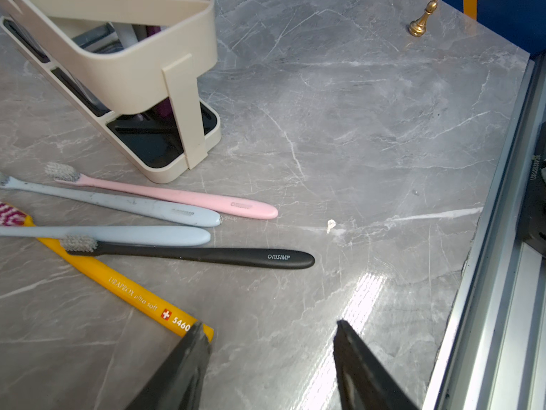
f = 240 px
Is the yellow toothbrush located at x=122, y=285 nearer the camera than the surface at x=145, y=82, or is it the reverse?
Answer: Comparing how far the yellow toothbrush located at x=122, y=285 and the surface at x=145, y=82 are from the camera, the nearer is the surface at x=145, y=82.
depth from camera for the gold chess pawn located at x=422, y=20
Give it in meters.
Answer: Looking through the camera, the gold chess pawn located at x=422, y=20 is about 0.343 meters away.
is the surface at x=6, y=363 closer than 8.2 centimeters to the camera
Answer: No
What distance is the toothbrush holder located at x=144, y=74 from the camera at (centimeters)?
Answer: Measured from the camera, the toothbrush holder located at x=144, y=74 is 12.3 centimeters away.
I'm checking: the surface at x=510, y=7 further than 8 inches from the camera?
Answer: Yes
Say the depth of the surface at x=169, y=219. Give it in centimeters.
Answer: The camera sees the surface at x=169, y=219 at a depth of 19.3 centimeters.
